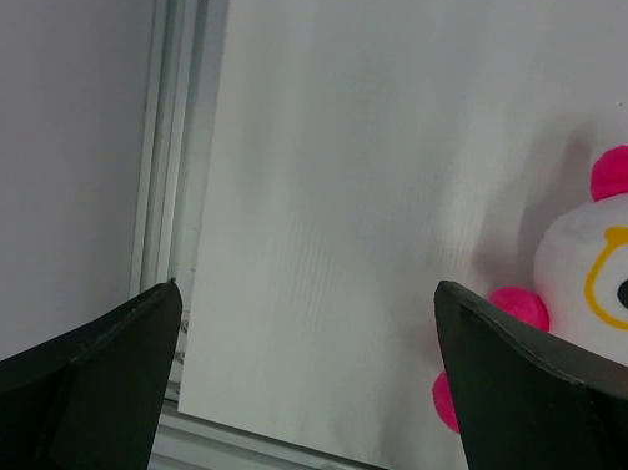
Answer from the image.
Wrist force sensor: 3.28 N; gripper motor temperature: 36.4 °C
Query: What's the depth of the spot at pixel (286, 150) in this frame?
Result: 354 millimetres
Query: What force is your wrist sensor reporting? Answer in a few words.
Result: 3.28 N
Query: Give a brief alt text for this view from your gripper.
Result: Soft toy beside open gripper on white surface
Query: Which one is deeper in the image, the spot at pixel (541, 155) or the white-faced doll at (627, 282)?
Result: the spot at pixel (541, 155)
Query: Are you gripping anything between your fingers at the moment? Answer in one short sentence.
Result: No, there is nothing between my fingers.
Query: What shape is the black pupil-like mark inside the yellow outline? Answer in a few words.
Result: Round
